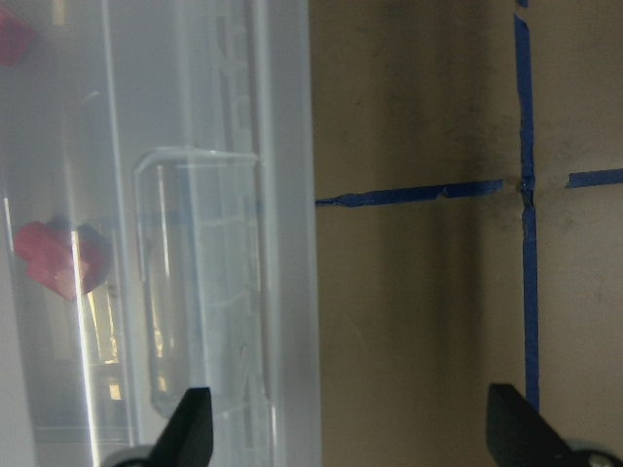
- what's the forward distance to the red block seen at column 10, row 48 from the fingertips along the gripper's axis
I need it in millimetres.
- 157 millimetres
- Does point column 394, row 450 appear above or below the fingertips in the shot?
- below
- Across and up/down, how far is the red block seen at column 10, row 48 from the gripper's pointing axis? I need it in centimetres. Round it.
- 22 centimetres to the left, 17 centimetres up
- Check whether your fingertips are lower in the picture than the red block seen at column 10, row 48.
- yes
